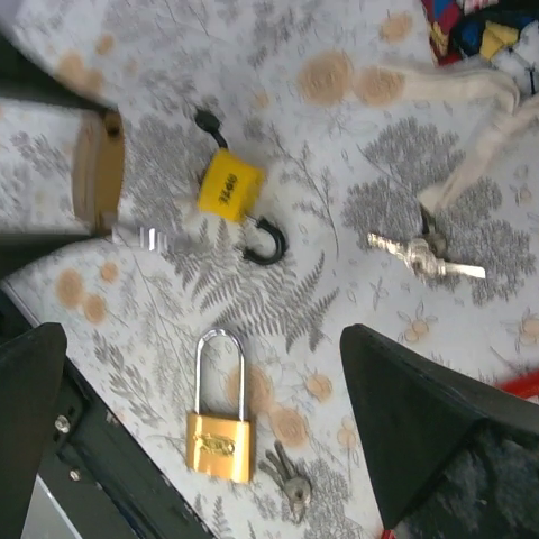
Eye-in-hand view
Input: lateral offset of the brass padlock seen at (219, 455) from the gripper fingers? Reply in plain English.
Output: Roughly 11 mm to the right.
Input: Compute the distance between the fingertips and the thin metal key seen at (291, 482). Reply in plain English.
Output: Close to 246 mm.
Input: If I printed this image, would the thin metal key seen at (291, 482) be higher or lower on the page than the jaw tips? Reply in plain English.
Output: In the image, the thin metal key seen at (291, 482) appears lower than the jaw tips.
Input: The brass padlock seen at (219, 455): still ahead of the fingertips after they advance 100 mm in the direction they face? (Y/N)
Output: N
